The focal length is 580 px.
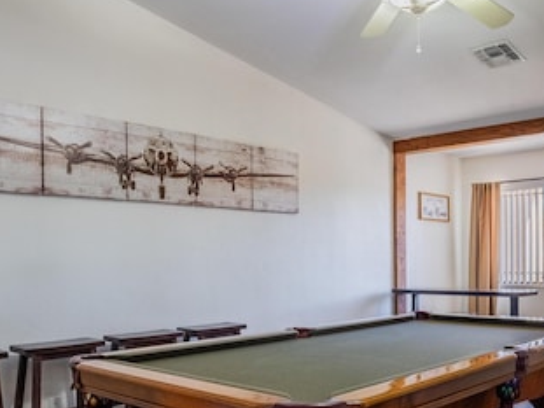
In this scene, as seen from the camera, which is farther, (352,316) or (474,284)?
(474,284)

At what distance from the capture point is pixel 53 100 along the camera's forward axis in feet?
12.1

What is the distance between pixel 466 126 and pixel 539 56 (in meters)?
1.55

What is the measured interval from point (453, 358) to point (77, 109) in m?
2.68

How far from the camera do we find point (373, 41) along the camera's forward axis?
12.7 feet

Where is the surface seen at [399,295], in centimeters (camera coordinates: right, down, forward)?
(126, 90, 558)

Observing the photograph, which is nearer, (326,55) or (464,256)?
(326,55)

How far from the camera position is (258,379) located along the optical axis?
1880 millimetres

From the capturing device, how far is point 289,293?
4.67 meters

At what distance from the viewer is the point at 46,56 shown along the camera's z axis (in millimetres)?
3675

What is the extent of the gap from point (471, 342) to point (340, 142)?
9.70 feet

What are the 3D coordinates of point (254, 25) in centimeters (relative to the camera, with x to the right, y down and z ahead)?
(-8, -113, 396)

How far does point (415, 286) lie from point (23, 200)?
394cm

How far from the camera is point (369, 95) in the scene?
4.78m

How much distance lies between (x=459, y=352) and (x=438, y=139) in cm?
355

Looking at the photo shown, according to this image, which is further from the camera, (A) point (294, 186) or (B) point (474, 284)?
(B) point (474, 284)

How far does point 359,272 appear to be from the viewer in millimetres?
5297

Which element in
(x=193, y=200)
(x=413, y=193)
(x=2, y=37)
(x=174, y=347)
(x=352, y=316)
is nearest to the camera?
(x=174, y=347)

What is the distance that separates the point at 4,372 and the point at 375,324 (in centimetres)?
204

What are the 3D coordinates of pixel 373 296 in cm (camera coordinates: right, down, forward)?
(97, 88, 541)

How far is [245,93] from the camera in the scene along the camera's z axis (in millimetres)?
4550

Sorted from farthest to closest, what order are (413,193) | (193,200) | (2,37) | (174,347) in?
(413,193), (193,200), (2,37), (174,347)

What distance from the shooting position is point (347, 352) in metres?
2.38
